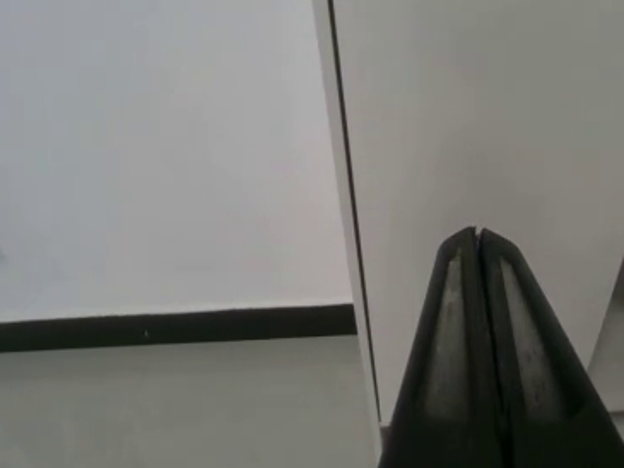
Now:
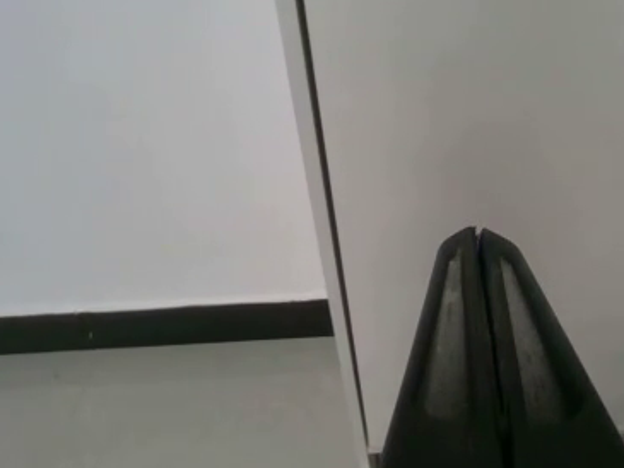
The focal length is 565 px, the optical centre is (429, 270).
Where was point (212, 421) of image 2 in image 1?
[251, 404]
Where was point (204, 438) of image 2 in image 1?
[245, 417]
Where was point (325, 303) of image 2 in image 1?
[349, 304]
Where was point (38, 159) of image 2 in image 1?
[118, 193]
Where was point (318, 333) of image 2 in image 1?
[343, 332]
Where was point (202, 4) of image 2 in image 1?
[256, 79]
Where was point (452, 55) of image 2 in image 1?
[446, 158]
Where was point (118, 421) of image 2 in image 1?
[174, 403]
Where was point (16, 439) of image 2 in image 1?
[91, 418]
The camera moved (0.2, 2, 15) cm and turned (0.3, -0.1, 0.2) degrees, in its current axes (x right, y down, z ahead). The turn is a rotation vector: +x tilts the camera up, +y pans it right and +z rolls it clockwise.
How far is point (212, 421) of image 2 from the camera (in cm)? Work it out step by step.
Same point in image 1: (251, 404)
Lens distortion: small
Without the rotation = (251, 404) rotated by (-0.3, 0.1, -0.2) degrees = (252, 408)
Shift in x = 252 - 212 = 40 px
Pixels from centre = 252 - 429 = -177 px
Depth = (focal length × move right - pixels from centre × move ahead) / shift = (565 × 0.2 - (-177) × 15) / 40 = (113 - (-2655)) / 40 = 2768 / 40 = 69.2 cm
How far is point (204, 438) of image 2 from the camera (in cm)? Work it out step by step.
Same point in image 1: (245, 417)
Lens distortion: small
Without the rotation = (245, 417) rotated by (-0.3, 0.1, -0.2) degrees = (246, 421)
Shift in x = 246 - 204 = 42 px
Pixels from centre = 246 - 429 = -183 px
Depth = (focal length × move right - pixels from centre × move ahead) / shift = (565 × 0.2 - (-183) × 15) / 42 = (113 - (-2745)) / 42 = 2858 / 42 = 68.0 cm
